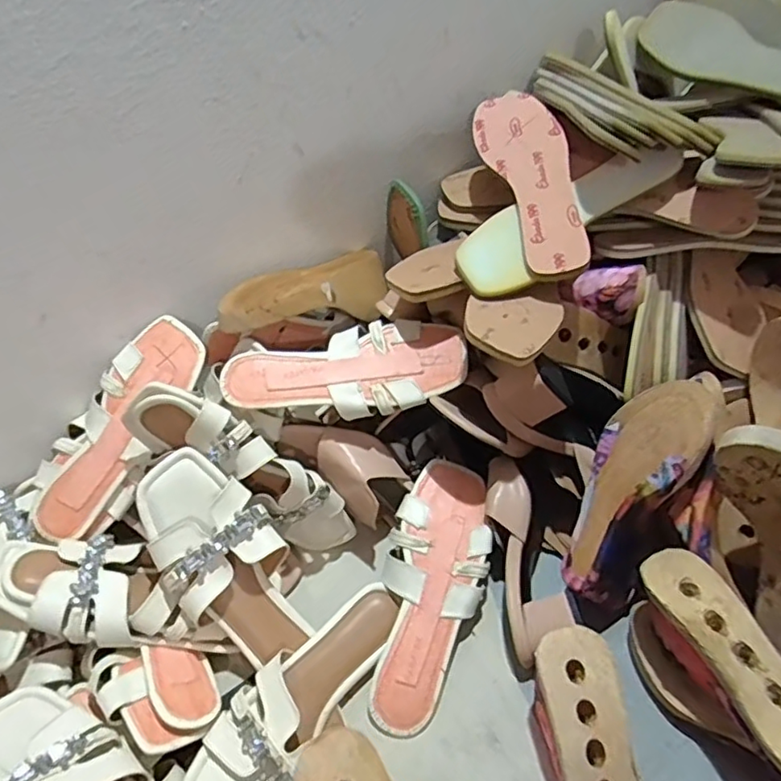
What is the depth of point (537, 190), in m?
0.60
